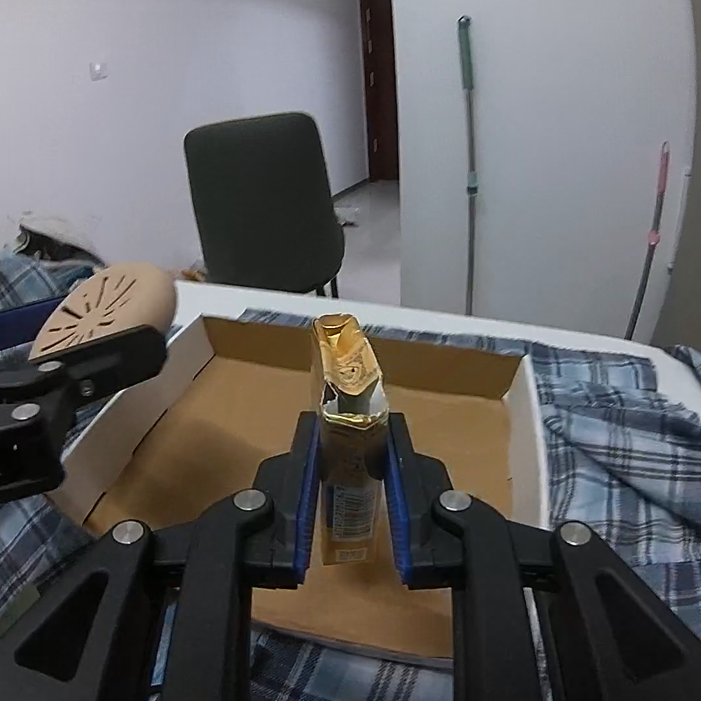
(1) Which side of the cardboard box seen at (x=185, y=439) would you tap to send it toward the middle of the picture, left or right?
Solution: Left.
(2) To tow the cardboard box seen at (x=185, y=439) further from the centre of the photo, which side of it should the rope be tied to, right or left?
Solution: Left.
